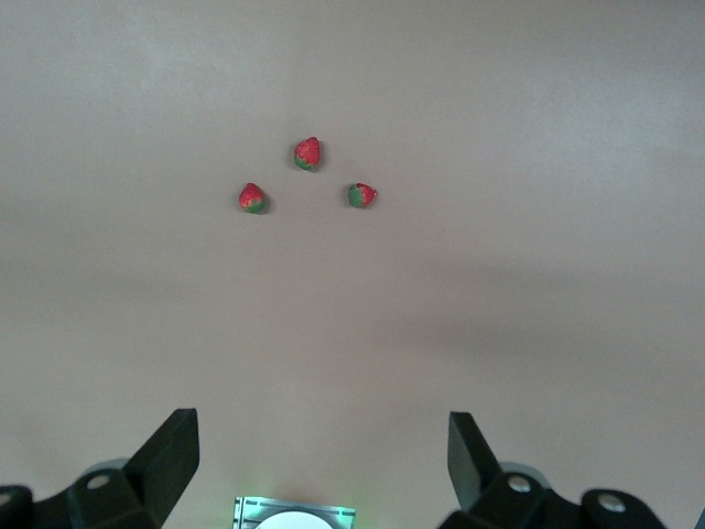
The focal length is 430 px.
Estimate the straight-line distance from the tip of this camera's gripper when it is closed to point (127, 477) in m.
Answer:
0.072

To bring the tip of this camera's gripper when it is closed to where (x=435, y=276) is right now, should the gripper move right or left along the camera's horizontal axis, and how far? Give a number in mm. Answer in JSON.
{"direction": "right", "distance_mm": 121}

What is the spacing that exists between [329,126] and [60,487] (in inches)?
27.64

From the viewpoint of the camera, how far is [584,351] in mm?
622

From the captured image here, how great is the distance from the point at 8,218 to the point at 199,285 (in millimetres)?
258

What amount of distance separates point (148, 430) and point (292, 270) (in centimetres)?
34.3

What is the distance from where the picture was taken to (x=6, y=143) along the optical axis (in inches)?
20.70

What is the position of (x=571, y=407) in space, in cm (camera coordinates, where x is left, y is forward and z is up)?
(-33.1, 64.9, -21.6)

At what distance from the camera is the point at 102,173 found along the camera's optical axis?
0.539 m

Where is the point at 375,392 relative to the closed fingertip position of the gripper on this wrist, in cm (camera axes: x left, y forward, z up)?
(-4.0, 47.1, -12.9)

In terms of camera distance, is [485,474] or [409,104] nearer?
[485,474]

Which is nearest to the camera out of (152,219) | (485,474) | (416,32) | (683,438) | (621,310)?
(485,474)

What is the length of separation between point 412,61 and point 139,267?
1.450 ft

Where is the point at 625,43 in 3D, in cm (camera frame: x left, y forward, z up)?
(-32.3, 50.5, 26.7)

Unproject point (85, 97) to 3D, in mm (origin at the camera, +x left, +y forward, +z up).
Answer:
(328, 513, 205)

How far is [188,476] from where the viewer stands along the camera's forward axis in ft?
0.462

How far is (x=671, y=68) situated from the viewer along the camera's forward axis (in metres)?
0.514

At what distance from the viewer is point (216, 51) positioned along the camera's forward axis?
0.502 m

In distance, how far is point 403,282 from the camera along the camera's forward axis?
58.7 cm

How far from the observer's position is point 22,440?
647 millimetres

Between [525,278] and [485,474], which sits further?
[525,278]

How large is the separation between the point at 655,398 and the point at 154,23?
863mm

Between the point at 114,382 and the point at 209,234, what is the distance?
10.81 inches

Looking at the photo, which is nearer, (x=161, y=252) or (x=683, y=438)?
(x=161, y=252)

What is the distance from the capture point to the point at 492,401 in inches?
25.29

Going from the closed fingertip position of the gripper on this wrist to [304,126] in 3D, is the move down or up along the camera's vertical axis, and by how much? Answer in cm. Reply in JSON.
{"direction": "up", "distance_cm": 23.4}

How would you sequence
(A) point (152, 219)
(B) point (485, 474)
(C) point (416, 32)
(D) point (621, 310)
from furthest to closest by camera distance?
(D) point (621, 310) > (A) point (152, 219) > (C) point (416, 32) > (B) point (485, 474)
